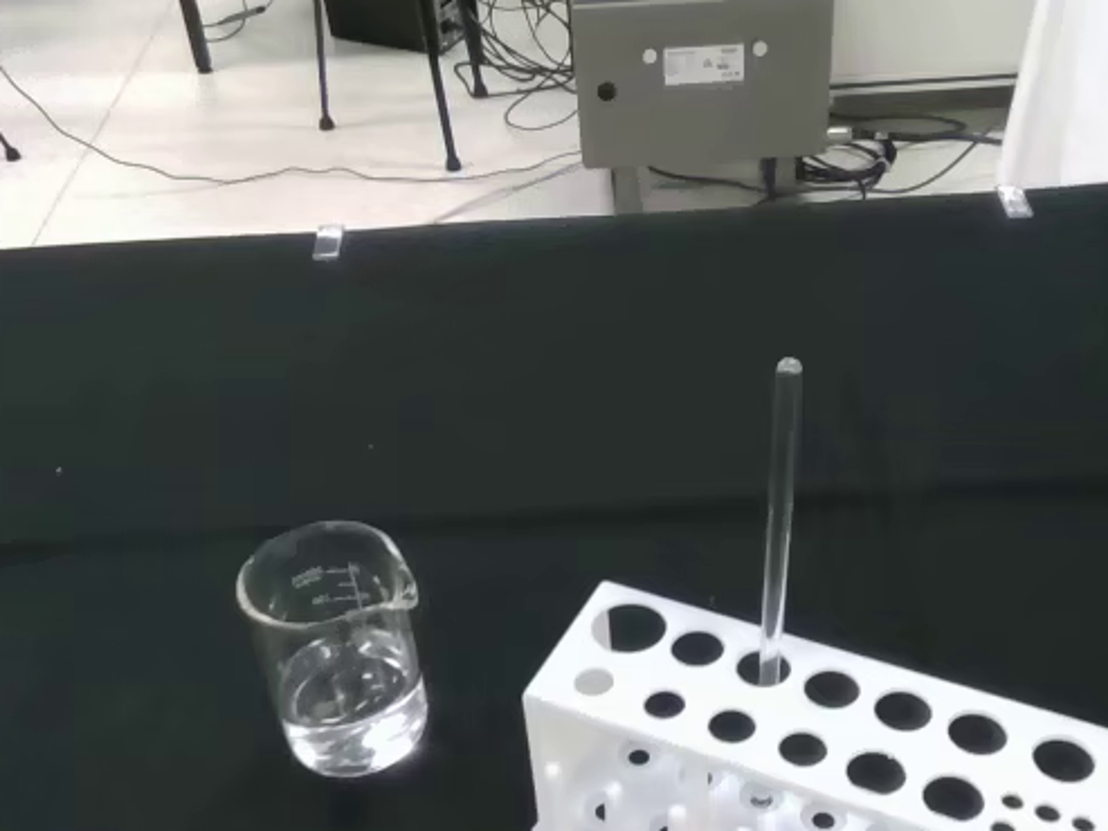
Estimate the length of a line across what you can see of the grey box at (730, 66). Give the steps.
True size ~ 43.8 cm
Endpoints: (576, 66), (830, 66)
Apparent size = 830 - 576 = 254 px
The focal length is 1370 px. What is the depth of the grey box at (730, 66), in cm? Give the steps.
Distance = focal length * true size / apparent size = 1370 * 43.8 / 254 = 236.2 cm
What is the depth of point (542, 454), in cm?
79.5
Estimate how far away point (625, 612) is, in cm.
60.9
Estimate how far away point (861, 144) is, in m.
2.729
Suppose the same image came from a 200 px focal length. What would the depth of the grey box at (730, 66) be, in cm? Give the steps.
Distance = focal length * true size / apparent size = 200 * 43.8 / 254 = 34.5 cm
